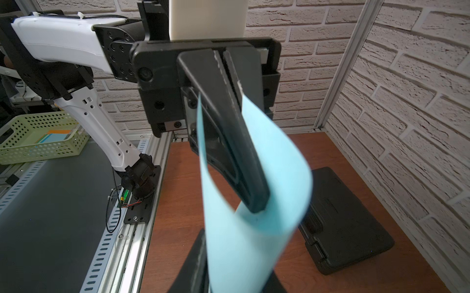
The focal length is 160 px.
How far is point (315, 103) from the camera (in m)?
0.77
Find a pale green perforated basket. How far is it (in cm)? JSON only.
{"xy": [35, 122], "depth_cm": 74.0}
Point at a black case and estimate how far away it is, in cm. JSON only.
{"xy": [345, 236], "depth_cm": 39.0}
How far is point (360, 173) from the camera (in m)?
0.62
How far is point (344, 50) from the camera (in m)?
0.63
